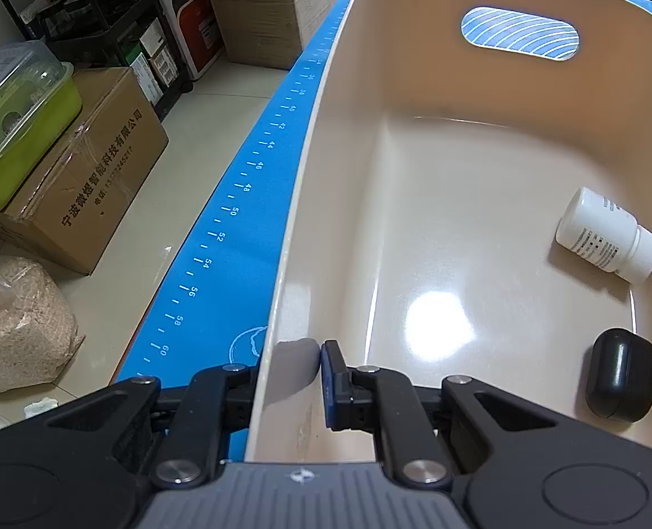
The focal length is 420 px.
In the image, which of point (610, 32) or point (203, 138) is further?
point (203, 138)

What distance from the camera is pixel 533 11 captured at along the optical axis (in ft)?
0.654

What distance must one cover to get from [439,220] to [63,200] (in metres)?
0.694

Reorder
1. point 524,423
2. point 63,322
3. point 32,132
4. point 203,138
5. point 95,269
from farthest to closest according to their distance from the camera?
1. point 203,138
2. point 95,269
3. point 63,322
4. point 32,132
5. point 524,423

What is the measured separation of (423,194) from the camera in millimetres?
249

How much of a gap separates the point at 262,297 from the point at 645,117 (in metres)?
0.270

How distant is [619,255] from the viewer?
7.52 inches

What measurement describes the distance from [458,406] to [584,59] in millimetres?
249

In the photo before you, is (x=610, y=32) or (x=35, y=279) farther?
(x=35, y=279)

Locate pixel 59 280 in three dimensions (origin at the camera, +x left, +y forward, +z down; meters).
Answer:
(0.569, 0.769, 0.039)

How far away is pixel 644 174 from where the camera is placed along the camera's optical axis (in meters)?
0.208

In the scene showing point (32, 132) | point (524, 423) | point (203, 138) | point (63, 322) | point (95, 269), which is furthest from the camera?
point (203, 138)

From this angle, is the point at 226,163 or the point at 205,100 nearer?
the point at 226,163

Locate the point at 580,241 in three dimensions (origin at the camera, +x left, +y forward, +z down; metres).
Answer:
(-0.141, 0.201, -0.012)

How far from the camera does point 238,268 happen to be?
24.0 centimetres

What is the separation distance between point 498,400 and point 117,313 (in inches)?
30.82

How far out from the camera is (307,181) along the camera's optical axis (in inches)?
4.95

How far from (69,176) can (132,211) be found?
0.190 m

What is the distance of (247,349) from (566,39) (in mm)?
397

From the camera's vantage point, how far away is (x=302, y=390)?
13.3cm

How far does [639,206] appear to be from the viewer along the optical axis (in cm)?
21.3

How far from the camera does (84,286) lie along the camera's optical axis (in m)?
0.760

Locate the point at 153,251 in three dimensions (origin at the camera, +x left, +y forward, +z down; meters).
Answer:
(0.342, 0.784, -0.025)
